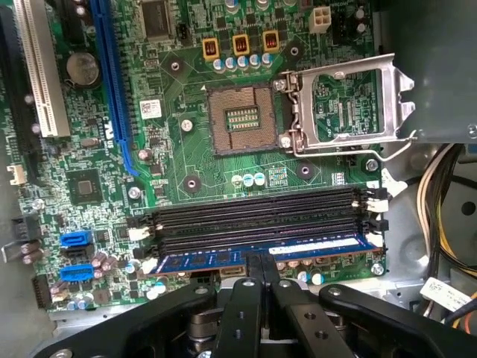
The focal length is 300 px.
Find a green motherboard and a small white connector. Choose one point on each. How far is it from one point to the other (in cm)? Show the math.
Green motherboard: pixel (201, 63), depth ≈ 18.5 cm
Small white connector: pixel (320, 16), depth ≈ 16.9 cm
Offset in the image plane ≈ 7.4 cm
Depth offset = 18.5 - 16.9 = 1.6 cm
Straight-line distance = √(offset in the image plane² + depth offset²) = √(7.4² + 1.6²) = 7.6 cm
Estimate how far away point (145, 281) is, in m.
0.208
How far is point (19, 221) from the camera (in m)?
0.195
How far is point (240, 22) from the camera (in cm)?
18.2
